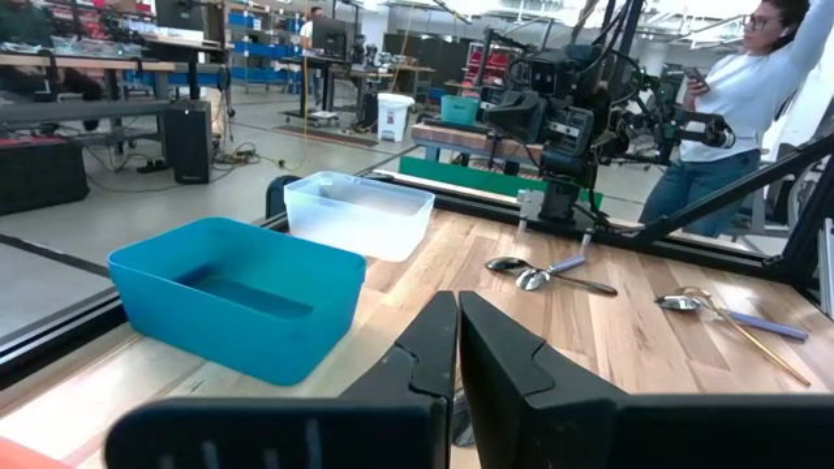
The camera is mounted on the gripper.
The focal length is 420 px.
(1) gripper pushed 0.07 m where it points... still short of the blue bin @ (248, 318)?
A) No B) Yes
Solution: B)
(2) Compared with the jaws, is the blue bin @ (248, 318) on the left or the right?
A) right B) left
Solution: B)
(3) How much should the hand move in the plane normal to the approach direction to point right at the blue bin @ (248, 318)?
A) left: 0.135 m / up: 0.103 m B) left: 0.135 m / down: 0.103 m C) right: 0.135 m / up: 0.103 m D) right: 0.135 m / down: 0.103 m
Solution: B)
